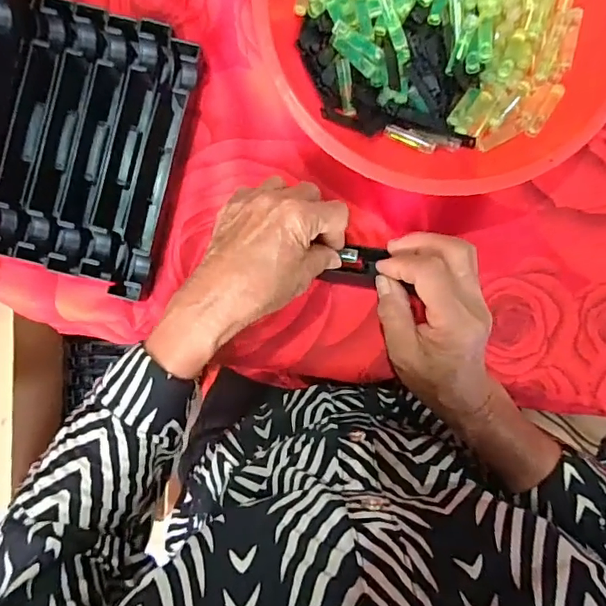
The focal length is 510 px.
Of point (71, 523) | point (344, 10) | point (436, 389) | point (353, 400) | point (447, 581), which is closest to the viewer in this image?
point (447, 581)

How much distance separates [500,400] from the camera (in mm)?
362

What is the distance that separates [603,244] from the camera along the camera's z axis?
41.5 cm

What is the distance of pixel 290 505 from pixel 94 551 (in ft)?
0.410

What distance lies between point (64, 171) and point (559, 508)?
1.408ft

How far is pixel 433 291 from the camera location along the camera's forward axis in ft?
1.040

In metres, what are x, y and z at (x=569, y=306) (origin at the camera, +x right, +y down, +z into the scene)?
(0.214, 0.003, 0.417)

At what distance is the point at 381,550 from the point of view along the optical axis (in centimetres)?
24.6

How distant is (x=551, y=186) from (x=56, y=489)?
0.415 m

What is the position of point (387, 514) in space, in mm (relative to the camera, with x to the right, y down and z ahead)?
(46, 116, 279)

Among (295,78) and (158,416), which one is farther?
(295,78)

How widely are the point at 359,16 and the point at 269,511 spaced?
34.5cm

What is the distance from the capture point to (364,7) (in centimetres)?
37.1

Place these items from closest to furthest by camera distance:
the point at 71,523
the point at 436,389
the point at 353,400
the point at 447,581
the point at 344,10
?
the point at 447,581 < the point at 71,523 < the point at 436,389 < the point at 344,10 < the point at 353,400

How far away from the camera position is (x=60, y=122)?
37.6cm

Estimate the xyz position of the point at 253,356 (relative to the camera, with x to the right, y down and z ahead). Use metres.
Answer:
(-0.040, 0.043, 0.405)

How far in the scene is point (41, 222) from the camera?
0.381 metres

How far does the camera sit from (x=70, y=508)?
29.6 cm

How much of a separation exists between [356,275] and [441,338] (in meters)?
0.103

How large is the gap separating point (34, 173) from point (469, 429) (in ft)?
1.191

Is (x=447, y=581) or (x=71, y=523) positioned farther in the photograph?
(x=71, y=523)

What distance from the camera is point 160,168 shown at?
15.44 inches

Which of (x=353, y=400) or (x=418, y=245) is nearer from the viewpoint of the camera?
(x=418, y=245)
